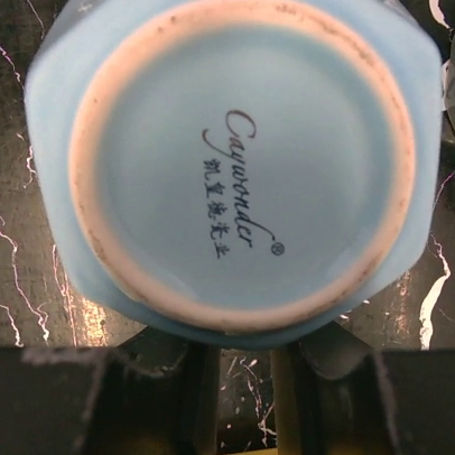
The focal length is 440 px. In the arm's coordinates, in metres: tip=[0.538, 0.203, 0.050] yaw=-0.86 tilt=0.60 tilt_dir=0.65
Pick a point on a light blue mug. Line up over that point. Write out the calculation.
Light blue mug: pixel (235, 168)
Spot straight below the gripper: (242, 241)
Error right in the image ≈ -0.004 m
Error up in the image ≈ 0.048 m
Image right, in the arm's axes = (cos(yaw), sin(yaw)) = (cos(-0.86), sin(-0.86)) = (0.652, -0.758)
Image up, in the arm's axes = (-sin(yaw), cos(yaw)) = (0.758, 0.652)
Move = error right × image right + error up × image up = -0.004 × (0.652, -0.758) + 0.048 × (0.758, 0.652) = (0.034, 0.034) m
Target = tip + move = (0.538, 0.203) + (0.034, 0.034) = (0.572, 0.237) m
Length of the move = √(0.034² + 0.034²) = 0.048 m
Already lined up (within 0.02 m)? 0.048 ≥ 0.02, so no
